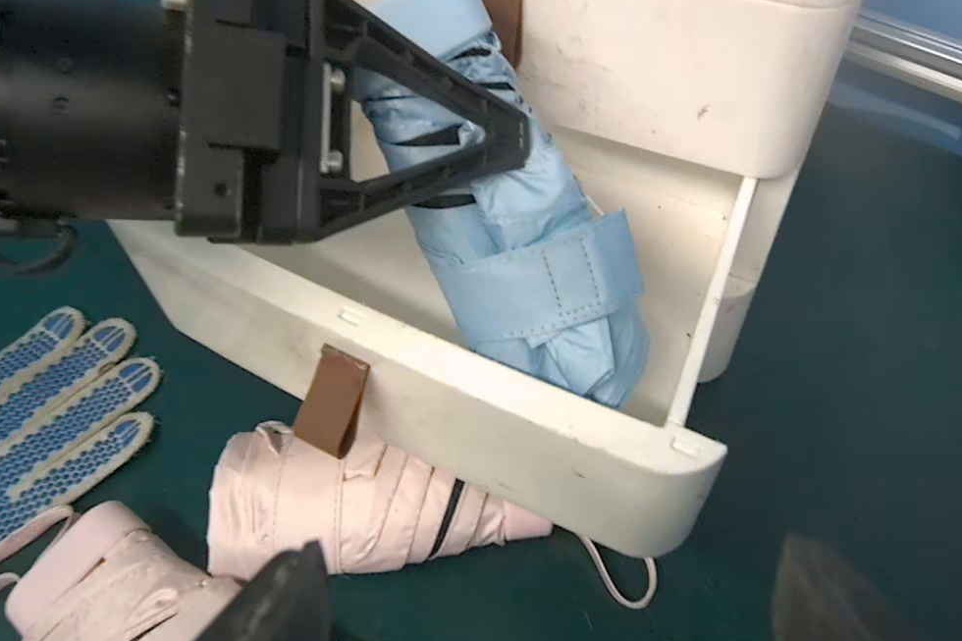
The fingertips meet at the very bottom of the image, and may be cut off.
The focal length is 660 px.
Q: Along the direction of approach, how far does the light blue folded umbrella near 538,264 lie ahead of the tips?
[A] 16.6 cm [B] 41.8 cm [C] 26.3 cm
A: [A]
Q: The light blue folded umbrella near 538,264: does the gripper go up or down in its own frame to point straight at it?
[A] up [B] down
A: [B]
